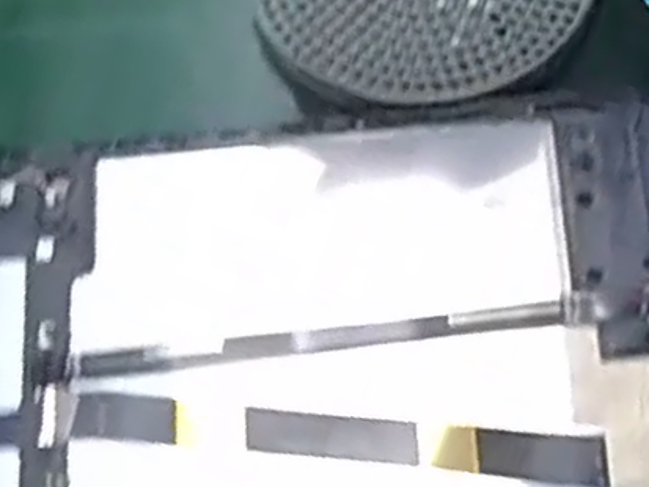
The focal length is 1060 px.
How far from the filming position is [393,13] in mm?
336

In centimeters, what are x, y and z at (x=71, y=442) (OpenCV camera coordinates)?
(-6.5, 5.2, 29.3)

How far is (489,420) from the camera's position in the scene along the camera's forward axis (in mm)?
278

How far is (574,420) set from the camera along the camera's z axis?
278 mm

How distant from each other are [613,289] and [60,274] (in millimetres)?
154

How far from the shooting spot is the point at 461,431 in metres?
0.279

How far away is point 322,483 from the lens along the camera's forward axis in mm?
281

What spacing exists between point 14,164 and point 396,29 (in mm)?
120

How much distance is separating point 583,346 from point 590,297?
0.045ft

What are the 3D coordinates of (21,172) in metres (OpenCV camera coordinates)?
(-0.083, -0.020, 0.314)

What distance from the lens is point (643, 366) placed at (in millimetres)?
277

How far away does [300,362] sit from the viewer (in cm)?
29.5

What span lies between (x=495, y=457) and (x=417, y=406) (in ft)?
0.084

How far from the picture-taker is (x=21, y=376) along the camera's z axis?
0.984ft

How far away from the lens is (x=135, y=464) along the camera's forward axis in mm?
290

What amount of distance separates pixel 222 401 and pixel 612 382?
105 millimetres

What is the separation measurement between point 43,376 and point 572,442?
14.3cm

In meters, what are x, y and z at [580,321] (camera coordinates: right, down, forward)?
(0.071, 0.021, 0.283)
